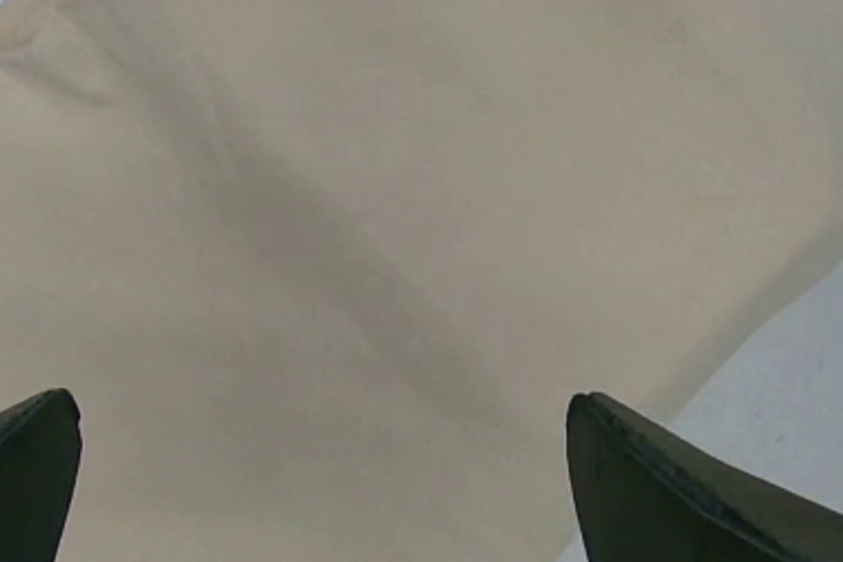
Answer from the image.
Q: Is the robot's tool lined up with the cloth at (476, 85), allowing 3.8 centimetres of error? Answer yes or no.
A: No
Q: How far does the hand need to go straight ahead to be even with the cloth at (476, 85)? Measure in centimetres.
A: 18.2
